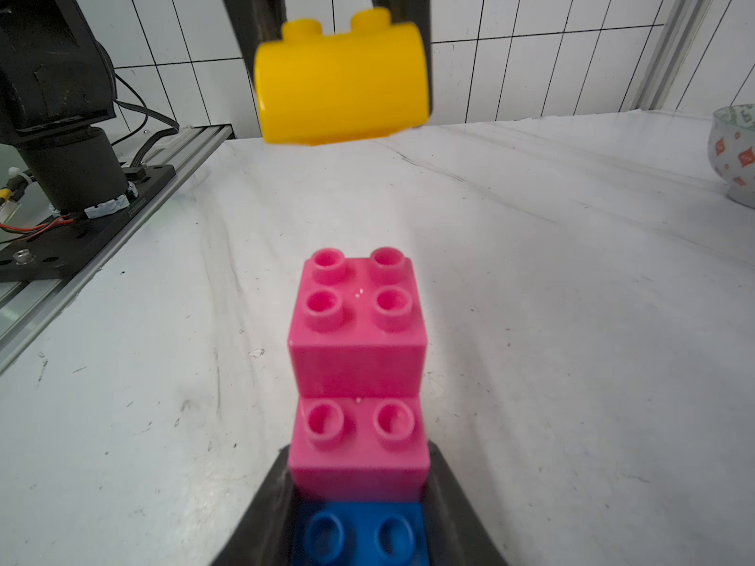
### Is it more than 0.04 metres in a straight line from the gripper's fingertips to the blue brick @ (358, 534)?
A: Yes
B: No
B

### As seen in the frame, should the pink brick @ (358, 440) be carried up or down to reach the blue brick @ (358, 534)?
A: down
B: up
A

